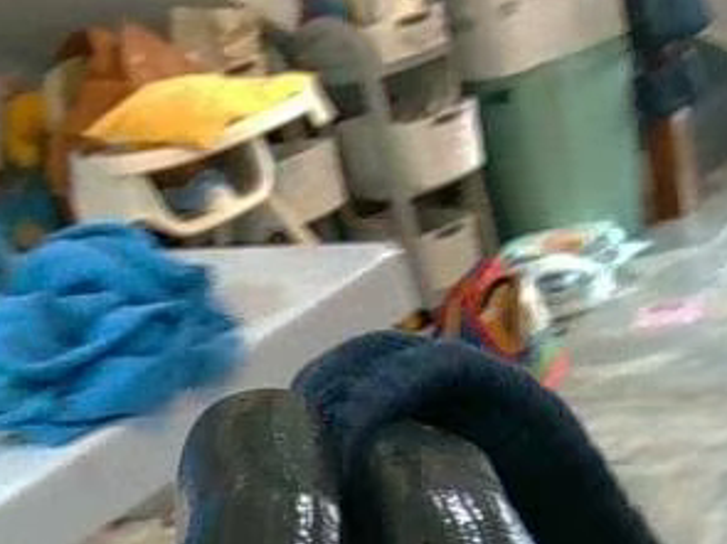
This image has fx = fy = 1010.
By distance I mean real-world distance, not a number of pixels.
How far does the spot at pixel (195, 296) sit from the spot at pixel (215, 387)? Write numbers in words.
Five centimetres.
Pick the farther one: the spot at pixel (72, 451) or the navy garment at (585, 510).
The spot at pixel (72, 451).
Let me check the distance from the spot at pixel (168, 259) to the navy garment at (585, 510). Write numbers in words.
Forty-eight centimetres.
